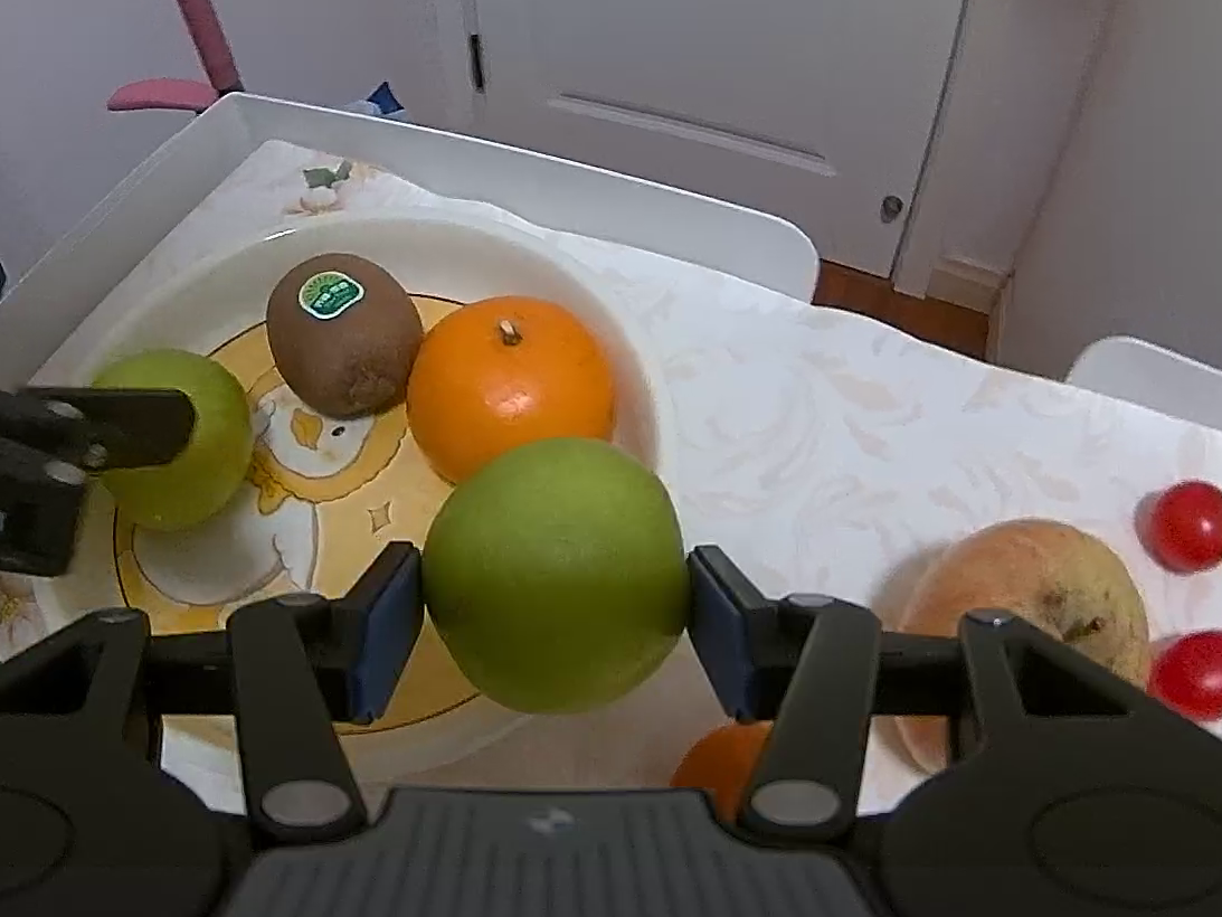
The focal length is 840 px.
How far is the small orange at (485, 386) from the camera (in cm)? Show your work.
Real size ≈ 5.7 cm
Opposite edges: (407, 410), (602, 352)
Size in pixels = √((602 − 407)² + (410 − 352)²) = 203 px
Depth = focal length × real size ÷ size in pixels = 840 × 5.7 ÷ 203 = 23.6 cm
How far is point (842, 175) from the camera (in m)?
1.229
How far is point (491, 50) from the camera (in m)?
1.340
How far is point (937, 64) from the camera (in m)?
1.015
